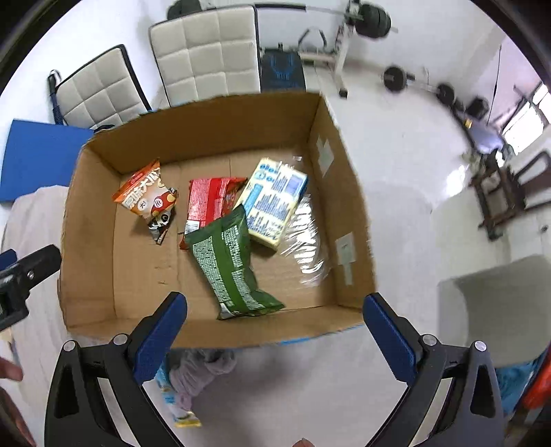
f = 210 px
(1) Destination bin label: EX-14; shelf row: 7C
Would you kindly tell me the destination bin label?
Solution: EX-14
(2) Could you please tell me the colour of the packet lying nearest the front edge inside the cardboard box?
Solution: Green
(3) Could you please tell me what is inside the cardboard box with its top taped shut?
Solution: The cardboard box is not taped shut; its top is open and packets are visible inside.
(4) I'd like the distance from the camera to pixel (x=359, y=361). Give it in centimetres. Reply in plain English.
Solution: Close to 23.9 centimeters.
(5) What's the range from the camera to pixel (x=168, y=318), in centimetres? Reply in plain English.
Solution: 8.1 centimeters from the camera.
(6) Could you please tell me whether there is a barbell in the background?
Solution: Yes, there is a barbell in the background.
